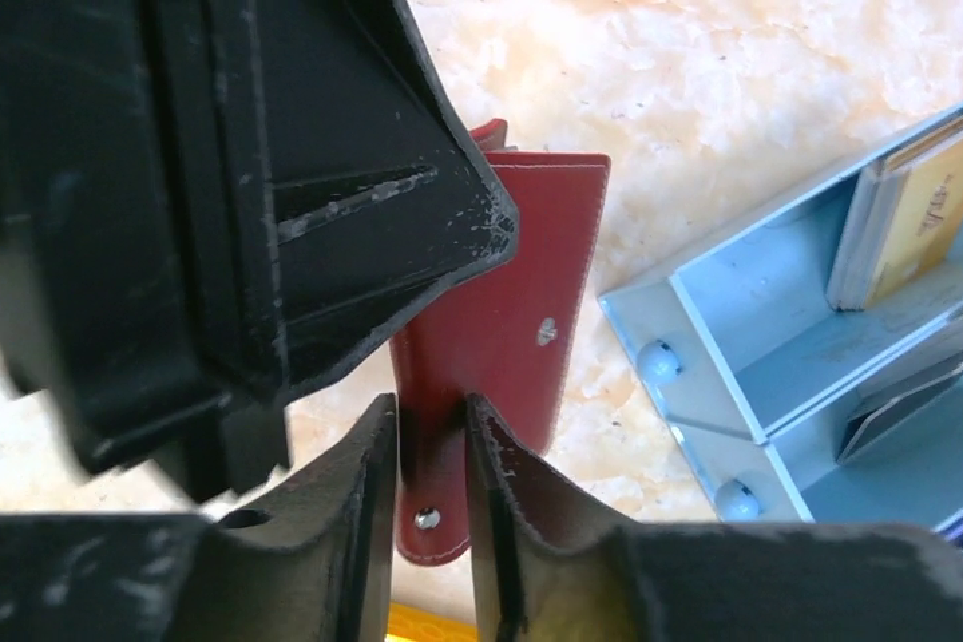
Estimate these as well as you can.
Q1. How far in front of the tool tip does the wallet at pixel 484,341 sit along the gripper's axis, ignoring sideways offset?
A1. 9 mm

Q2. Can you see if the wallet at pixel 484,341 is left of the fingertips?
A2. no

